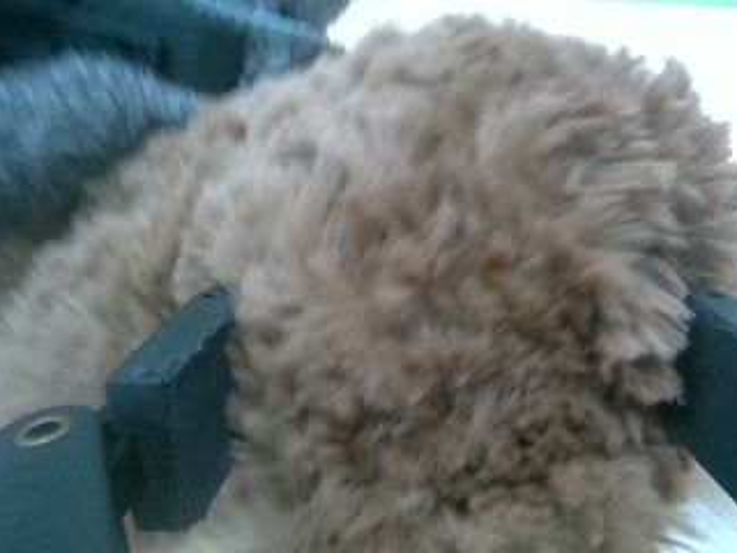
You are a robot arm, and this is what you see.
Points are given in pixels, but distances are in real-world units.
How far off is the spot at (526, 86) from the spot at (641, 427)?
60 mm
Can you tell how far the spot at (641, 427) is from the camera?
77 mm
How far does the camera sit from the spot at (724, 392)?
71 mm
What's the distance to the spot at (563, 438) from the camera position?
76 mm
